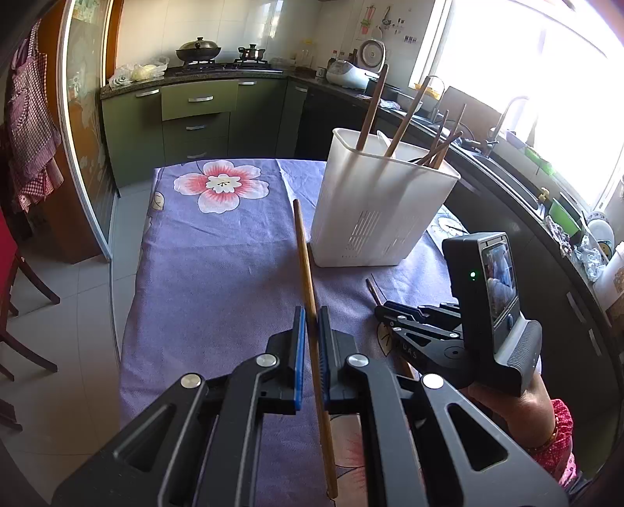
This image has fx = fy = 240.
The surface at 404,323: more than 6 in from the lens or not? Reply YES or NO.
YES
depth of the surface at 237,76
Approximately 1.170 m.
